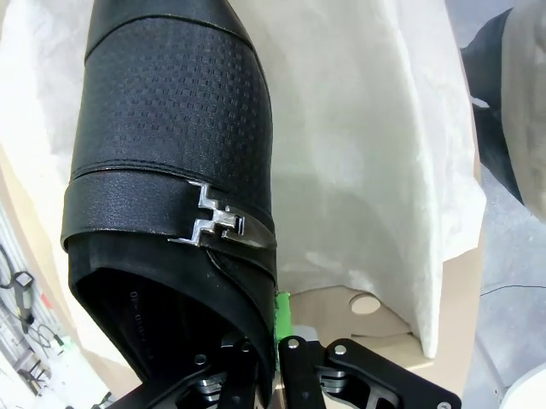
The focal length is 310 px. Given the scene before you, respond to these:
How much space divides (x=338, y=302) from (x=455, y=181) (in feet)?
0.506

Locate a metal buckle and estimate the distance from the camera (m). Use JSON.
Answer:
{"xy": [217, 225], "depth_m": 0.096}

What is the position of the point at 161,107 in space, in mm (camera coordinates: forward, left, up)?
(96, 37, 36)

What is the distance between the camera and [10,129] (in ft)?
0.884

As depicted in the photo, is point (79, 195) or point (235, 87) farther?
point (235, 87)

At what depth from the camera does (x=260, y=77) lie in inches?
5.04

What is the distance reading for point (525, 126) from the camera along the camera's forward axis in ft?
0.909

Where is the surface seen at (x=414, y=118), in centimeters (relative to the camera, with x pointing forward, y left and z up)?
(12.6, -6.4, 4.4)

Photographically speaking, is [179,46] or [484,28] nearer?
[179,46]

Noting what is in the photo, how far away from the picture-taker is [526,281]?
1.152m

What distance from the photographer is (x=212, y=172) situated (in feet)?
0.330

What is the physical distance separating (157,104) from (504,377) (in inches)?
89.67

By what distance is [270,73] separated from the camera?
0.237m

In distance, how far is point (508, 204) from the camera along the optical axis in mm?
1058

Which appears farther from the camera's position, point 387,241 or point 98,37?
point 387,241

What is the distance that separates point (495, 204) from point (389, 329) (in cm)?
121.1

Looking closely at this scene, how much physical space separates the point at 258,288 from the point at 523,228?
150.3 cm

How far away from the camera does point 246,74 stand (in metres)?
0.117
